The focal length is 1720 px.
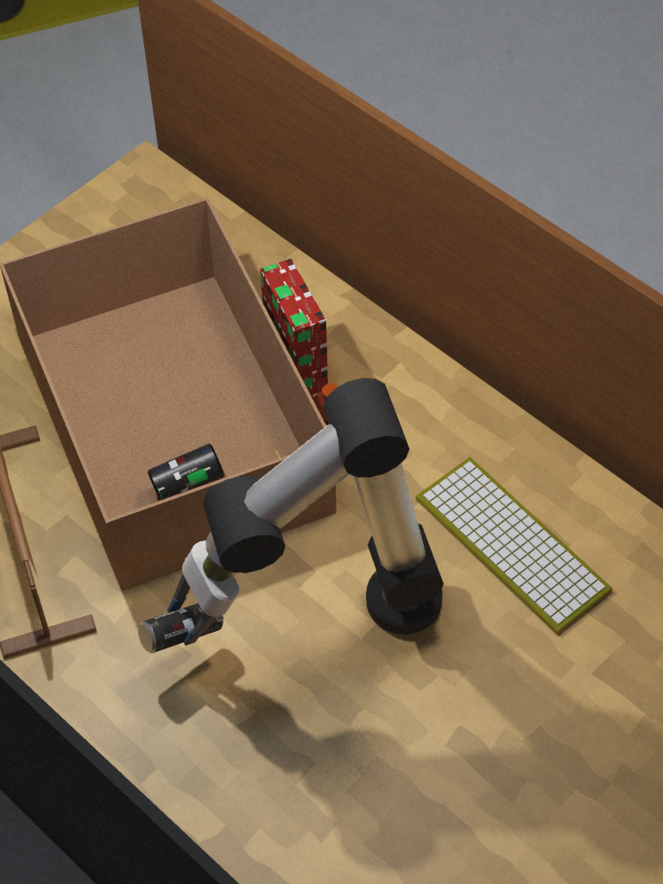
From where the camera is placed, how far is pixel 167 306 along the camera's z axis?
3.313m

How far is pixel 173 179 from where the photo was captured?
3.508 metres

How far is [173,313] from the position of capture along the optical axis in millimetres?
3302

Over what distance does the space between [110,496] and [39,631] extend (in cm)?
29.3

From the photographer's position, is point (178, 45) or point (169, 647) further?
point (178, 45)

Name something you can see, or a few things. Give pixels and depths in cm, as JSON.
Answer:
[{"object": "box", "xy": [297, 321], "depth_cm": 300.8}, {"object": "keyboard", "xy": [514, 545], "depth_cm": 297.8}]

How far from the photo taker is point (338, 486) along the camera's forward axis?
307.3 cm

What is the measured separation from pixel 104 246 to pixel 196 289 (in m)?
0.242

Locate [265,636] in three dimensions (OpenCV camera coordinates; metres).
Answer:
(-0.111, 0.328, 2.902)

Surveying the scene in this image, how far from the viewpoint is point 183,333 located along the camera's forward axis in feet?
10.741

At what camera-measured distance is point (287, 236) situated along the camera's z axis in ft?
11.398

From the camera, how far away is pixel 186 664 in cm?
287.5

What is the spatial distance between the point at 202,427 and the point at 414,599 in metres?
0.568

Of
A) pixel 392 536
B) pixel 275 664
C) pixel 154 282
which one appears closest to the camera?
pixel 392 536

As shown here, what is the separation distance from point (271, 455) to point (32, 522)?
17.37 inches

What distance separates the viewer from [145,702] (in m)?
2.836

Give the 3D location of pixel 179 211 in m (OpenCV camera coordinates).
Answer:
(-0.280, -0.425, 3.169)

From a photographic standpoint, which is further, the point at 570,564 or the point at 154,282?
the point at 154,282
